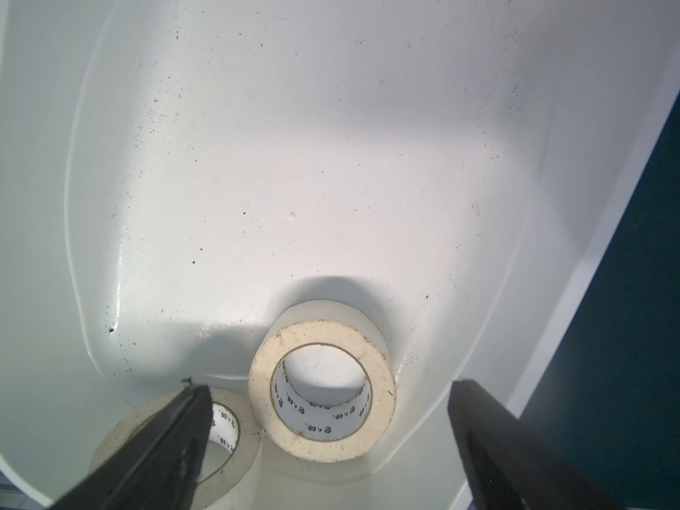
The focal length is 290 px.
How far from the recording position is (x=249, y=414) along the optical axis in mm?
239

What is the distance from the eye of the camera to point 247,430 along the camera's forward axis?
231 mm

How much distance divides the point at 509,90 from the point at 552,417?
0.260 m

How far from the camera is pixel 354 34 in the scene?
0.209 m

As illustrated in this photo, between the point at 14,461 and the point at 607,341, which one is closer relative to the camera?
the point at 14,461

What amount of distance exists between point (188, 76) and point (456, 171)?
22.1 cm

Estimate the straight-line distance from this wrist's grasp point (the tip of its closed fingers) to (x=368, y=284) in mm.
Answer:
152

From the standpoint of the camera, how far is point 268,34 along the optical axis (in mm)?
210

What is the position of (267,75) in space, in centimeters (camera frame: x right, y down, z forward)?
(-5.6, -13.0, 21.5)

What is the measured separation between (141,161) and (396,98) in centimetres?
21.3

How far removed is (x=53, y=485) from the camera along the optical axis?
0.198 metres

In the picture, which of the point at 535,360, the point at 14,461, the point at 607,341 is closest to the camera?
the point at 535,360

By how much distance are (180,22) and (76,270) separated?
20.9 centimetres

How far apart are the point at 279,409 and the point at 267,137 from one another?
208 mm

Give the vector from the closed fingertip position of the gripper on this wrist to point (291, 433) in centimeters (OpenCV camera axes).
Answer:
(-3.5, 8.7, 13.8)

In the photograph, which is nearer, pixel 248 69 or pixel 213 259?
pixel 248 69

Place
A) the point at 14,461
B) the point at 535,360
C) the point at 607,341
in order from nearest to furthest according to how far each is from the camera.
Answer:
the point at 535,360 < the point at 14,461 < the point at 607,341

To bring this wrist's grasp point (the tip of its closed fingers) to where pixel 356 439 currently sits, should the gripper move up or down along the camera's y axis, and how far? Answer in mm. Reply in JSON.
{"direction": "down", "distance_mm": 89}

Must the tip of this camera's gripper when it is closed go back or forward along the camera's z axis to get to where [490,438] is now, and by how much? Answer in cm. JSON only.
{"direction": "back", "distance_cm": 1.8}

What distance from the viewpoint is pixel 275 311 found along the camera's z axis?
0.250 meters

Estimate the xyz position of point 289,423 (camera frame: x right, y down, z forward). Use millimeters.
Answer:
(-43, 130, 238)

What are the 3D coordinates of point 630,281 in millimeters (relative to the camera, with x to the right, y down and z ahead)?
(232, 20, 244)

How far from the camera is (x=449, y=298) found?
0.243 metres

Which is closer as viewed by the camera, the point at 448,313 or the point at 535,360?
the point at 535,360

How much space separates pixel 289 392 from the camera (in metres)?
0.257

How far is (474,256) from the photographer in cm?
23.6

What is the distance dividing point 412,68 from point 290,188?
0.405 feet
